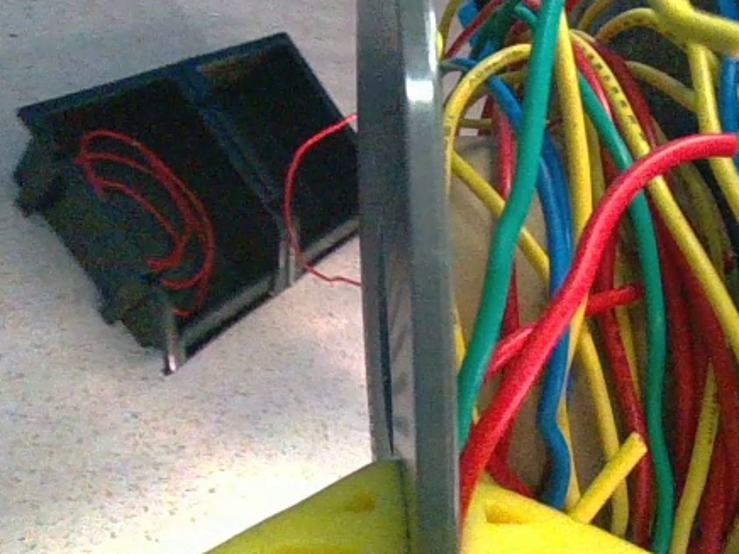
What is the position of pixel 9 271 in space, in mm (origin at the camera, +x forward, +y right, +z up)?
(444, -230, 3)

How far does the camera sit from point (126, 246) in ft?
1.36

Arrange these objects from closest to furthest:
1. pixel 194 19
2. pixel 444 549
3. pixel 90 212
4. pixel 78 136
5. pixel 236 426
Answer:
pixel 444 549 → pixel 90 212 → pixel 78 136 → pixel 236 426 → pixel 194 19

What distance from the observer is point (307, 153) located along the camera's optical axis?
618 millimetres

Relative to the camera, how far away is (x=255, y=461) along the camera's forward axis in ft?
1.63

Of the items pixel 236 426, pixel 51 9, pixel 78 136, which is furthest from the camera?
pixel 51 9

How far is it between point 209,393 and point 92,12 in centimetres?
32.5

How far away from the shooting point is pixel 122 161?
0.50 metres

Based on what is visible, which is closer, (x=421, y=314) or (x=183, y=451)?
(x=421, y=314)

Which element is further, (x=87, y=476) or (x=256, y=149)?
(x=256, y=149)

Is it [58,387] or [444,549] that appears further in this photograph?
[58,387]

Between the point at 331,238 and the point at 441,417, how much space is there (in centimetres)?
52.1

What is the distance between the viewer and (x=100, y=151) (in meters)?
0.48

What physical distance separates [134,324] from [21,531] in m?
0.14

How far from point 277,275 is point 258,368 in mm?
76

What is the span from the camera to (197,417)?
48.3 cm

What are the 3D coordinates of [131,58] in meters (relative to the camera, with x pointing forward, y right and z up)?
(0.560, -0.195, 0.180)

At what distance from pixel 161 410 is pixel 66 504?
0.08m

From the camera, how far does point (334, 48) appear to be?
2.377 feet

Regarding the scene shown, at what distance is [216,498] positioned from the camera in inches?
18.47

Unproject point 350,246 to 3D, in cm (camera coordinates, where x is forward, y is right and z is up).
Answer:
(63.1, -1.7, 2.9)

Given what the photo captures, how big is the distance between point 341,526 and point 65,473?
401 mm

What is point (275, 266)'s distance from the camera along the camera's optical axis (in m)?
0.51
